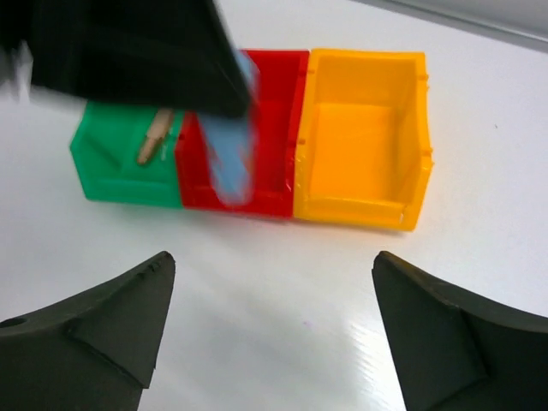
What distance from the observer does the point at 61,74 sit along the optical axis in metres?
0.095

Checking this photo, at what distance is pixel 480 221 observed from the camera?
344 millimetres

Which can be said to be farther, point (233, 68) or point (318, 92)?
point (318, 92)

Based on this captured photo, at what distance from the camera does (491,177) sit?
0.361 meters

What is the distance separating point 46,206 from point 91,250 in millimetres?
90

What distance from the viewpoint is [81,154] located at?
0.357 meters

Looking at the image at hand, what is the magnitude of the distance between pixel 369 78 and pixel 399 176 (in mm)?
118

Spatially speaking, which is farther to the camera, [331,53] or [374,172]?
[374,172]

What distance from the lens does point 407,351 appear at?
0.112m

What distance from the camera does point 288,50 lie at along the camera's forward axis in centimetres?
36.7

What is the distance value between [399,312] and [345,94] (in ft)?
1.126

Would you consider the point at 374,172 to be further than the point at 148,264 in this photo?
Yes

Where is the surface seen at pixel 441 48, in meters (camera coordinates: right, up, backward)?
(0.216, 0.211, -0.441)

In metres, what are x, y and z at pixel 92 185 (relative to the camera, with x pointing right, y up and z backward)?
(-0.206, 0.025, -0.371)

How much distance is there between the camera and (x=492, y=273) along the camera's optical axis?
1.055 feet

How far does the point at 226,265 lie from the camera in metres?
0.357

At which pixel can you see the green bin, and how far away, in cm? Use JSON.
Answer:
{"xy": [103, 171], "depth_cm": 38.9}

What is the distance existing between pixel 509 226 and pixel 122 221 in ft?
1.376
